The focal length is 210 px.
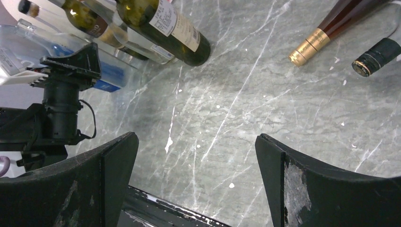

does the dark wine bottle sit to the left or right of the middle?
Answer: right
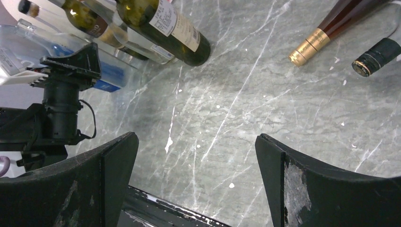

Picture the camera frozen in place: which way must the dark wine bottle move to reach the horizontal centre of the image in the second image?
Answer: left
